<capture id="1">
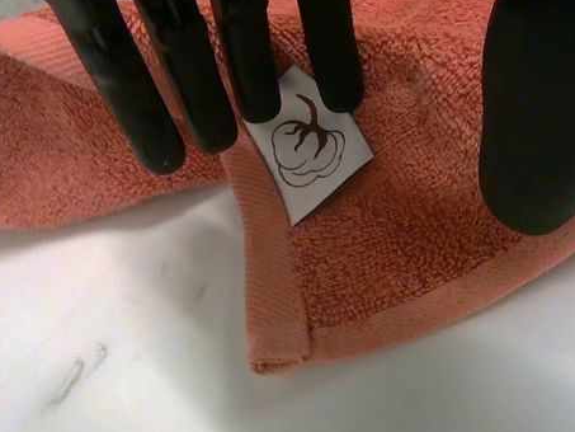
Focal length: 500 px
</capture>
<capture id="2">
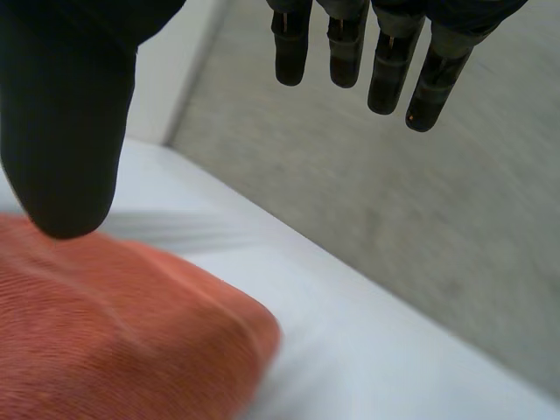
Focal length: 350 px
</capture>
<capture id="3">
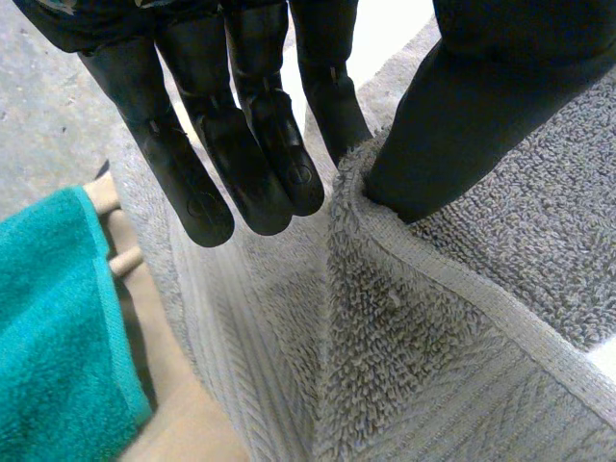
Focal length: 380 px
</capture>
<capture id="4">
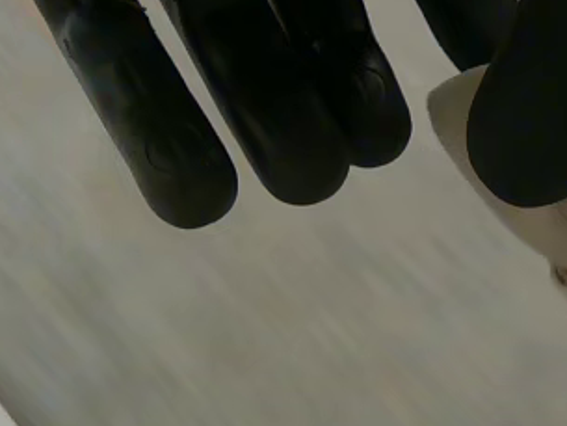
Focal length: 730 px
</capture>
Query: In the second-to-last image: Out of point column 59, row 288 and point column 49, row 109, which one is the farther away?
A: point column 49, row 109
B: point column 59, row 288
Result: A: point column 49, row 109
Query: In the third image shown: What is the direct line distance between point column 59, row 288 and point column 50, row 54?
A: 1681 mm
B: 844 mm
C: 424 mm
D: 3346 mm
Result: C: 424 mm
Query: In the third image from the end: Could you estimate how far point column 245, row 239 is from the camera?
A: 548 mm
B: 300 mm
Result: A: 548 mm
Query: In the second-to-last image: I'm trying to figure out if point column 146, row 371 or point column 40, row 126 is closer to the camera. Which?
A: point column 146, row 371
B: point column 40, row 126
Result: A: point column 146, row 371
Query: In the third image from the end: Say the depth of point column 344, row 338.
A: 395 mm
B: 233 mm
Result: A: 395 mm
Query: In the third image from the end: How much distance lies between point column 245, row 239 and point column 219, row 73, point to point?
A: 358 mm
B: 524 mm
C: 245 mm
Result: B: 524 mm
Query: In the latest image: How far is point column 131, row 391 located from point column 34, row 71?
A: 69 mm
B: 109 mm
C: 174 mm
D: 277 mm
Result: D: 277 mm
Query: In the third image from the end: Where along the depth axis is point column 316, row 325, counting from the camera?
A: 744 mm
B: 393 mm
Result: B: 393 mm
